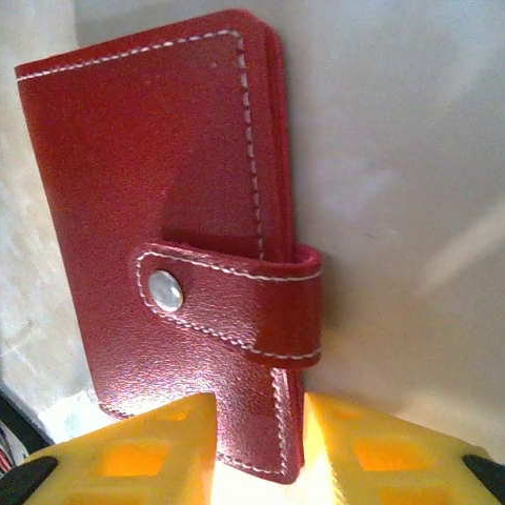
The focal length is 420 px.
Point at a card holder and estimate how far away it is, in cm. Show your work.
Location: (164, 210)
Edge pixels: (140, 32), (254, 475)
Apparent size = √((254 − 140)² + (475 − 32)²) = 457 px
Actual size ≈ 10.5 cm
Depth = focal length × actual size ÷ apparent size = 420 × 10.5 ÷ 457 = 9.6 cm
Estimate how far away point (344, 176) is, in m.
0.075
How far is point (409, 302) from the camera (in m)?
0.075
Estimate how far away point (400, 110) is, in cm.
6.5
